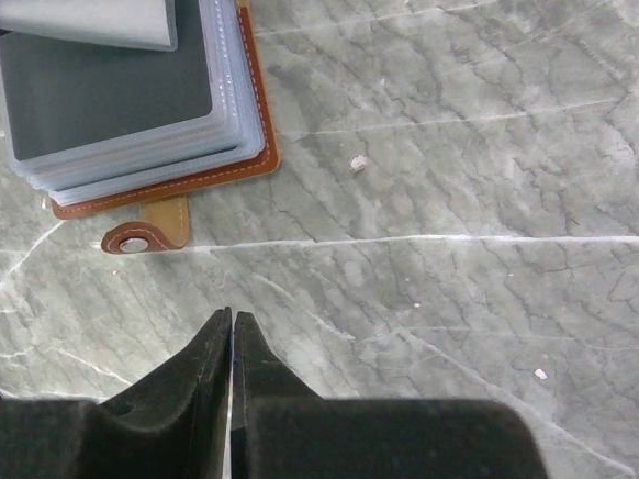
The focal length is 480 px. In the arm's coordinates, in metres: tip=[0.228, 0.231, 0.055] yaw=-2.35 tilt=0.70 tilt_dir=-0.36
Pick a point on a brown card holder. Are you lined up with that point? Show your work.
Brown card holder: pixel (158, 233)
Going straight down, the gripper lands at: (273, 282)
Gap right in the image ~ -0.030 m
Gap up in the image ~ 0.025 m
Image right, in the arm's axes = (cos(yaw), sin(yaw)) = (cos(-2.35), sin(-2.35)) = (-0.703, -0.711)
Image up, in the arm's axes = (-sin(yaw), cos(yaw)) = (0.711, -0.703)
Move = gap right * image right + gap up * image up = -0.030 * (-0.703, -0.711) + 0.025 * (0.711, -0.703) = (0.039, 0.004) m
Goal = tip + move = (0.228, 0.231) + (0.039, 0.004) = (0.267, 0.235) m
Length of the move = sqrt(0.039**2 + 0.004**2) = 0.039 m
Lined up (within 0.02 m)? 0.039 >= 0.02, so no
